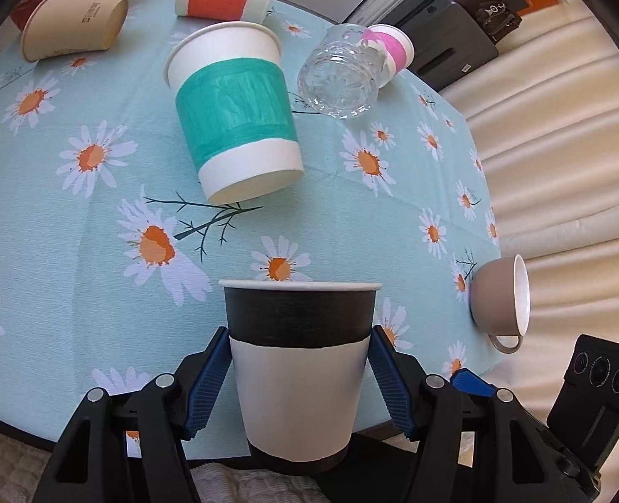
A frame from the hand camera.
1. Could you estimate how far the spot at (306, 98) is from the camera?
195 mm
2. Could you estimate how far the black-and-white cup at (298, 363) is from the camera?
84 mm
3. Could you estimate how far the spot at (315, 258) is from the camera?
171 mm
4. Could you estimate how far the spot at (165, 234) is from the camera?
126 mm
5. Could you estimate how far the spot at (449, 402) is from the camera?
60 mm
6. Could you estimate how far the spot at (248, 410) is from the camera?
92 mm
